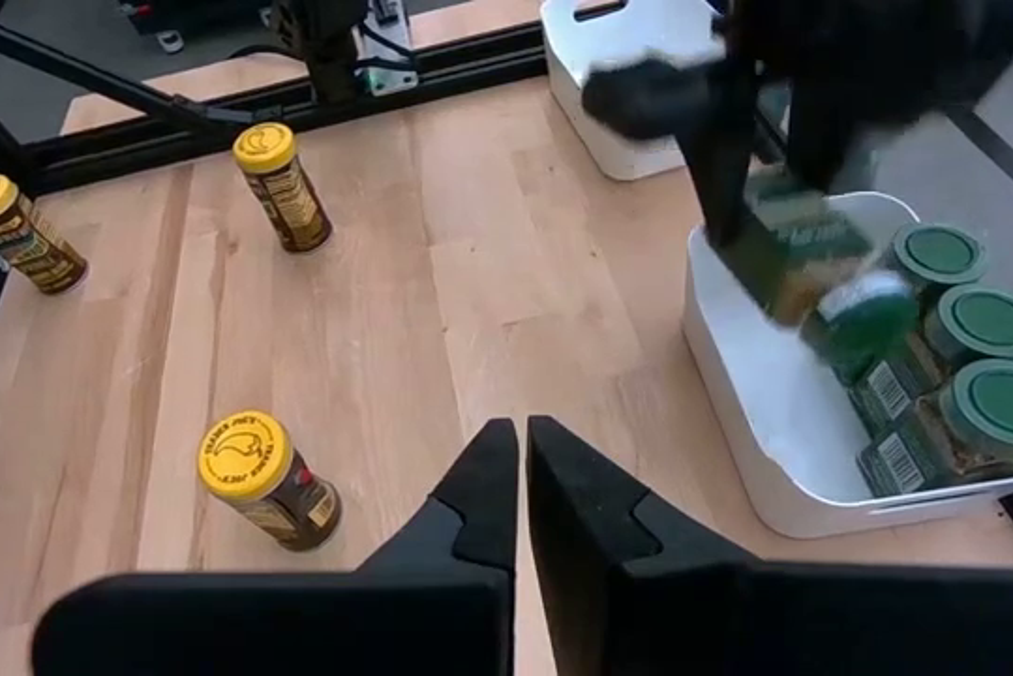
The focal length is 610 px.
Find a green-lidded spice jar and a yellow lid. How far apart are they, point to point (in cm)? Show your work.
Green-lidded spice jar: at (972, 432), depth ≈ 27.4 cm
Yellow lid: at (248, 444), depth ≈ 32.5 cm
Difference in the image plane ≈ 34.8 cm
Depth difference = 32.5 − 27.4 = 5.1 cm
Distance = √(difference in the image plane² + depth difference²) = √(34.8² + 5.1²) = 35.2 cm
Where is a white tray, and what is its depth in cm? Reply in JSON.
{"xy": [785, 412], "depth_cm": 39.7}
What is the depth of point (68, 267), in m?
0.564
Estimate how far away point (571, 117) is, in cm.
58.4
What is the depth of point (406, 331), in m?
0.484
